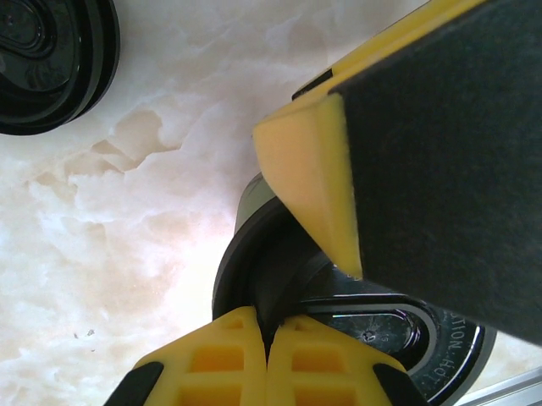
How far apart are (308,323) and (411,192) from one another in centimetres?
4.7

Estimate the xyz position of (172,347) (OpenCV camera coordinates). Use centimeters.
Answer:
(-2.0, 3.0, 7.0)

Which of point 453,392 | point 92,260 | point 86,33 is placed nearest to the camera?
point 453,392

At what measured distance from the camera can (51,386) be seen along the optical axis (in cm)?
22.2

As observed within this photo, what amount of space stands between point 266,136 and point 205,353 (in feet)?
0.161

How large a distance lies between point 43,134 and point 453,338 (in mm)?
204

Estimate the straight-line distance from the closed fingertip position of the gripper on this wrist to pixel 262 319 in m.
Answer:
0.014

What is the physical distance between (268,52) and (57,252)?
16.6 centimetres

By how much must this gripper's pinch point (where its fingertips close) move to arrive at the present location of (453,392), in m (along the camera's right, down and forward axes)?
(0.056, 0.023, 0.006)

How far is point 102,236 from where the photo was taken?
0.195 metres

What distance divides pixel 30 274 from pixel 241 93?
0.164 metres

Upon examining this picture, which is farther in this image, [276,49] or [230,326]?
[276,49]

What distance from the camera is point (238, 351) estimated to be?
0.071 meters

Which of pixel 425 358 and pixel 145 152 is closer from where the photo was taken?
pixel 425 358

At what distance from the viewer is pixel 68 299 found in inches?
8.05

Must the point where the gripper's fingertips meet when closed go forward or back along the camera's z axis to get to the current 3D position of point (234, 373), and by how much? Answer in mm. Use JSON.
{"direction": "back", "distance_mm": 33}

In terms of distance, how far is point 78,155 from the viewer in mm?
179

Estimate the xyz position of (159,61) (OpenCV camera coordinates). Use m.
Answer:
(-0.054, -0.074, 0.170)

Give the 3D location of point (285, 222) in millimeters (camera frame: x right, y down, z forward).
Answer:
(5, 5, 89)

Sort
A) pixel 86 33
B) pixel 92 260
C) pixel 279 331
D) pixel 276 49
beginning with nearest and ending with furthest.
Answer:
pixel 279 331
pixel 86 33
pixel 276 49
pixel 92 260

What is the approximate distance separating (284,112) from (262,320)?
4.9 centimetres

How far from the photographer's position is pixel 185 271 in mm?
208

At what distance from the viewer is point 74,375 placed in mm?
222

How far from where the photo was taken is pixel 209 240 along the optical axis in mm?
204

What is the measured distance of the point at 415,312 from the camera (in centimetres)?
9.0

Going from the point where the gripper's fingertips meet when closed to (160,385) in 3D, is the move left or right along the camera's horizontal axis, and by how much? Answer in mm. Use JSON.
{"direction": "left", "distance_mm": 19}

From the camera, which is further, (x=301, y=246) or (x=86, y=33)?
(x=86, y=33)
